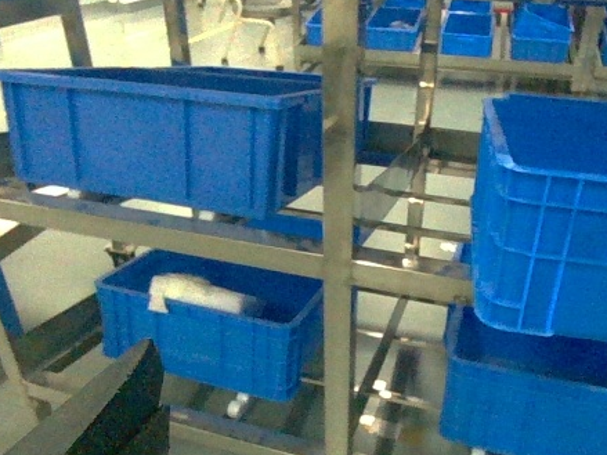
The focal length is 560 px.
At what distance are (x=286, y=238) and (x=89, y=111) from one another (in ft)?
1.143

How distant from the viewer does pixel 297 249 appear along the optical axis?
0.735 meters

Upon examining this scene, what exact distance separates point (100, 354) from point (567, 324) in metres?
1.089

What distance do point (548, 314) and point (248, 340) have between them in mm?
622

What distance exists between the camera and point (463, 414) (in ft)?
3.059

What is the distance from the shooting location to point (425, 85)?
128.8cm

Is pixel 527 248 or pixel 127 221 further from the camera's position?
pixel 127 221

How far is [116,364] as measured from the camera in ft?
0.296

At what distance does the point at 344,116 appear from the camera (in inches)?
24.58

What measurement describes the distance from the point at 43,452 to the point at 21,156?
3.084 ft

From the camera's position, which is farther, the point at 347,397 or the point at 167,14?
the point at 167,14

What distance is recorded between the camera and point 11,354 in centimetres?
108.1

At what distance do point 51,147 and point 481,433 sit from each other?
0.837 metres

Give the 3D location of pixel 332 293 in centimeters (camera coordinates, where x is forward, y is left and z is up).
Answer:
(73.9, -3.9, -8.7)

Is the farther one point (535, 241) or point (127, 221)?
point (127, 221)

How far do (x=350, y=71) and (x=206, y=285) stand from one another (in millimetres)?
580

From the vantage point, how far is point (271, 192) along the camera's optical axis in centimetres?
79.1

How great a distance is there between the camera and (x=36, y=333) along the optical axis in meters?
1.142

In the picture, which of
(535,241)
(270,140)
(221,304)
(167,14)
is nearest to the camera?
(535,241)

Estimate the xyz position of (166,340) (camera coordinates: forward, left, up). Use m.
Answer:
(1.080, 0.257, -0.215)

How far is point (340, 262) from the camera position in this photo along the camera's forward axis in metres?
0.714

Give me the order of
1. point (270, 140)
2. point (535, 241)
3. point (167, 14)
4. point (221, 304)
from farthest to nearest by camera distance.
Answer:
point (167, 14) > point (221, 304) > point (270, 140) > point (535, 241)

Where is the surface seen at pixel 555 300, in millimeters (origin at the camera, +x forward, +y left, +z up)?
(493, -230, -67)
